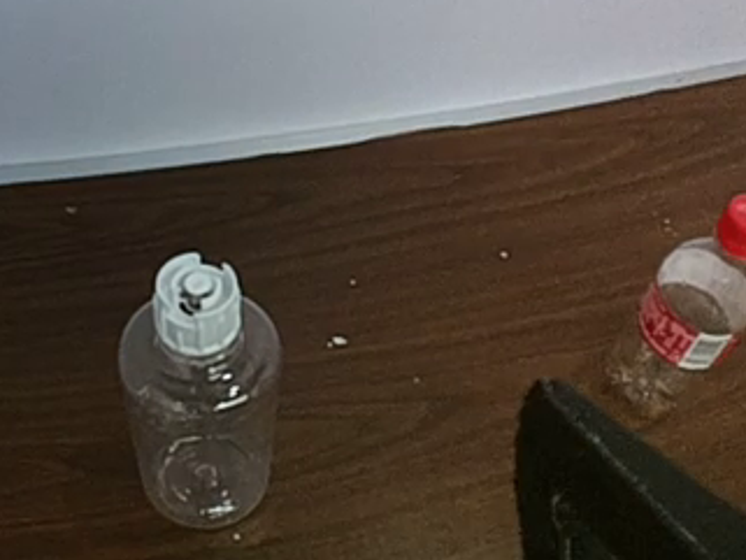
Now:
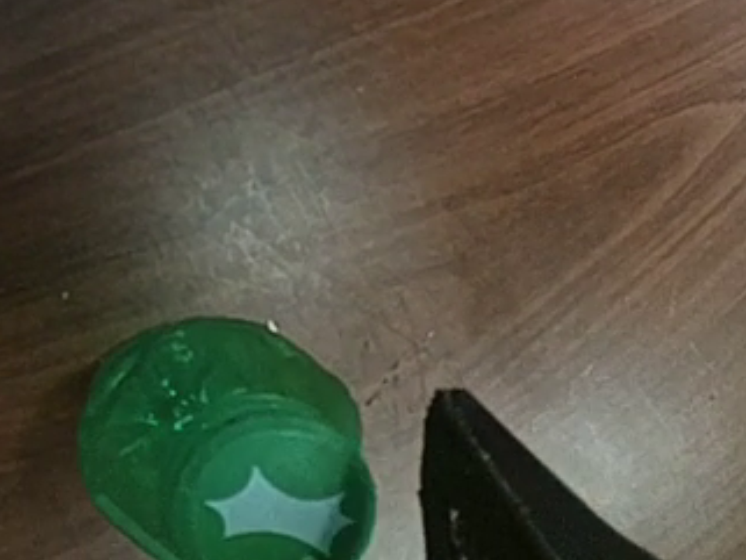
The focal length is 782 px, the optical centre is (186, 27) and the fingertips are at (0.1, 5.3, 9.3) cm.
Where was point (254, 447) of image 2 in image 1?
out of view
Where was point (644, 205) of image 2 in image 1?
out of view
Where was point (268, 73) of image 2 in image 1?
[486, 545]
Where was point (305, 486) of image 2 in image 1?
out of view
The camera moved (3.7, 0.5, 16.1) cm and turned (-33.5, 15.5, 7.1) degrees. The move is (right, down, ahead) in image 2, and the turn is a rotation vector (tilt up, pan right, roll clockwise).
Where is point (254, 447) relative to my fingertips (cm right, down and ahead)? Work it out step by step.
Same point in image 1: out of view, so can't triangulate
Depth by eye ≈ 10.7 cm
Right of the camera ≈ 1.0 cm
Down from the camera ≈ 6.4 cm
From the fingertips = (right, down, depth) - fingertips = (1.0, 6.4, 10.7) - (0.1, 5.3, 9.3) = (0.9, 1.1, 1.4) cm
Is that point where the fingertips would close? maybe
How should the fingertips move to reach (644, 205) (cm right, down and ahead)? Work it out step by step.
Same point in image 1: out of view, so can't triangulate
Depth by eye ≈ 28.2 cm
Right of the camera ≈ 19.1 cm
Down from the camera ≈ 7.4 cm
From the fingertips = (right, down, depth) - fingertips = (19.1, 7.4, 28.2) - (0.1, 5.3, 9.3) = (19.0, 2.1, 18.9) cm
Is that point where the fingertips would close? no
